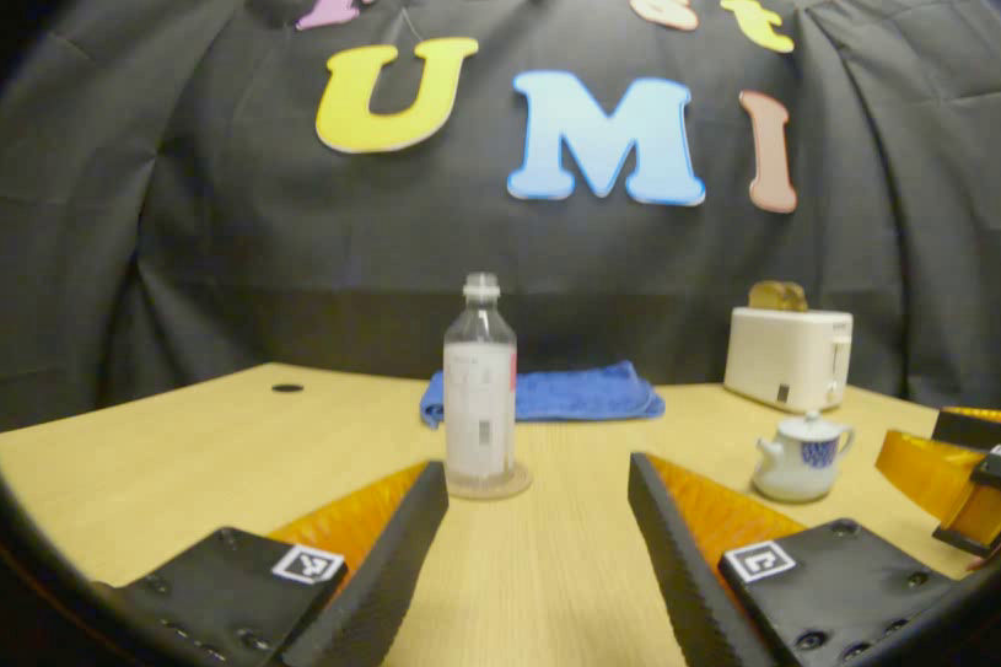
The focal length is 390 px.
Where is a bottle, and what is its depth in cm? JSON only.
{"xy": [482, 342], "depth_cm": 32.0}
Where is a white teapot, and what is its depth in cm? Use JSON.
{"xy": [803, 452], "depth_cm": 24.0}
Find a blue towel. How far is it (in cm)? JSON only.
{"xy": [602, 393], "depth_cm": 57.8}
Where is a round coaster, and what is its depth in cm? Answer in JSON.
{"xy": [504, 485], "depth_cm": 32.3}
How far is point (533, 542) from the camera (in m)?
0.23
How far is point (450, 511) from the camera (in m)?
0.28
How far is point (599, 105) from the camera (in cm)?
69.5
